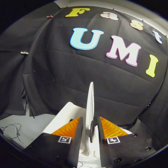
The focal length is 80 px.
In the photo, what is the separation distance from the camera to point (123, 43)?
2.087 feet

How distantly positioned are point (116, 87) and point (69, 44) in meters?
0.77

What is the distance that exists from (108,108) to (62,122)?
745 mm

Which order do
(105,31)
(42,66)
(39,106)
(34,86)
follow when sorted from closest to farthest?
(105,31) < (42,66) < (34,86) < (39,106)

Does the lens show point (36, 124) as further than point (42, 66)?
Yes

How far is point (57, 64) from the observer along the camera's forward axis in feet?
2.59

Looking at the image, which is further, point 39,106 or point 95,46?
point 39,106

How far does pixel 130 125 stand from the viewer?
1062mm

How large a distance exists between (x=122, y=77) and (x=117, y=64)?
175 millimetres

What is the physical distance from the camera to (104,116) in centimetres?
94.6

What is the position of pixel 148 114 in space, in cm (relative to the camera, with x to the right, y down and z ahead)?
(101.2, 56.7, 75.9)

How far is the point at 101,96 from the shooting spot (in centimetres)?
84.5

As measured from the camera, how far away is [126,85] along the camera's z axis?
76.4cm

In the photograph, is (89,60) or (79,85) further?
(79,85)

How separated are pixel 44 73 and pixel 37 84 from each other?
0.23 metres

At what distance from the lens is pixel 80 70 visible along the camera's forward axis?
0.79m

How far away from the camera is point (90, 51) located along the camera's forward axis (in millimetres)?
717

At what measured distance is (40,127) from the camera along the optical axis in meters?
0.85

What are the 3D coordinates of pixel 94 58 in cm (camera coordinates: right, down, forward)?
(9.9, -30.4, 73.4)

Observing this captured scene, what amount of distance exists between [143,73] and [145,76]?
5.0 cm

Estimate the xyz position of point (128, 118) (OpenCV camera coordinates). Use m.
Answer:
(0.685, 0.634, 0.920)

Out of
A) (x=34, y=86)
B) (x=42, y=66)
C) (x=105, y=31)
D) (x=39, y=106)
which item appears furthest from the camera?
(x=39, y=106)

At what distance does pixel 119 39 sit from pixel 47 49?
2.774ft
